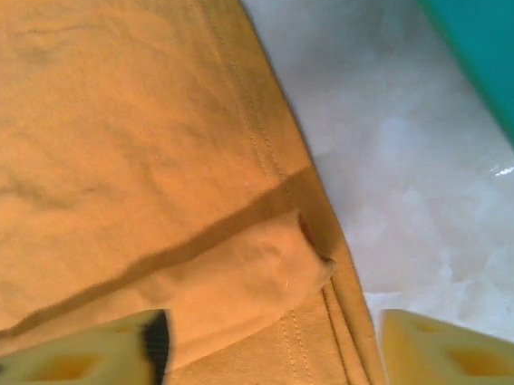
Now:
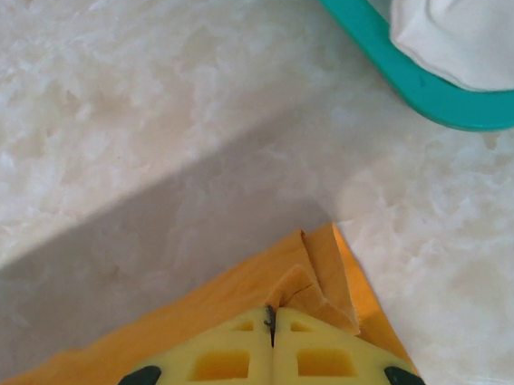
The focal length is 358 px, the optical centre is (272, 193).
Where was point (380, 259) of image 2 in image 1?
hidden
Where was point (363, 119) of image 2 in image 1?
[432, 138]
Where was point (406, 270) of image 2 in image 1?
hidden
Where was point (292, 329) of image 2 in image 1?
on the gripper
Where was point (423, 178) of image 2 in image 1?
out of view
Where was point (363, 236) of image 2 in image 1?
hidden
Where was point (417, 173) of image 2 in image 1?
[509, 236]
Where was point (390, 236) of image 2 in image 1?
hidden
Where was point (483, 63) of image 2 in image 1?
out of view
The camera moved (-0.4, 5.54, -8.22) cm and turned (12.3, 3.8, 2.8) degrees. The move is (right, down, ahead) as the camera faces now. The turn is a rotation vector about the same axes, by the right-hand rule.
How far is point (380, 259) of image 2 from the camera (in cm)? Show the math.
Match in image 1: hidden, so can't triangulate
Depth by eye ≈ 22.0 cm
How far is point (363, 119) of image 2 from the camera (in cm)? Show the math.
Match in image 1: (432, 138)
Lens distortion: small
With the camera's turn undone = (432, 138) rotated by (-12.3, -3.8, -2.8) degrees = (402, 209)
Shift in y = 209 - 119 = 90 px
Pixels from centre = 209 - 193 = 16 px
Depth = (focal length · move down - pixels from centre · move ahead) / shift = (358 · 5.54 - 16 · (-8.22)) / 90 = (1983.32 - (-131.52)) / 90 = 2114.84 / 90 = 23.5 cm
